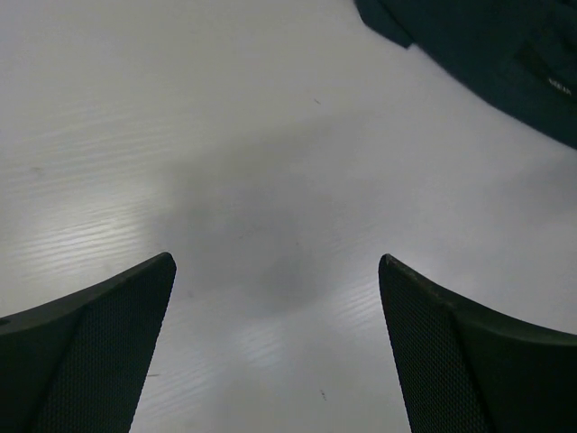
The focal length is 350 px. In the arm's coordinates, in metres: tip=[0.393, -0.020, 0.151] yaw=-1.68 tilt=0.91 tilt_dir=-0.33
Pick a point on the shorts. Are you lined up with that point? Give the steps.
Shorts: at (487, 54)
Spot straight below the gripper: (232, 239)
Error right in the picture: about 0.236 m
Error up in the picture: about 0.174 m
Picture right, in the arm's axes = (cos(yaw), sin(yaw)) = (cos(-1.68), sin(-1.68)) = (-0.109, -0.994)
Picture up, in the arm's axes = (-sin(yaw), cos(yaw)) = (0.994, -0.109)
Move = error right * picture right + error up * picture up = 0.236 * (-0.109, -0.994) + 0.174 * (0.994, -0.109) = (0.147, -0.254) m
New position = tip + move = (0.393, -0.020) + (0.147, -0.254) = (0.540, -0.274) m
Length of the move = sqrt(0.147^2 + (-0.254)^2) = 0.293 m
Lined up (within 0.02 m)? 0.293 >= 0.02, so no
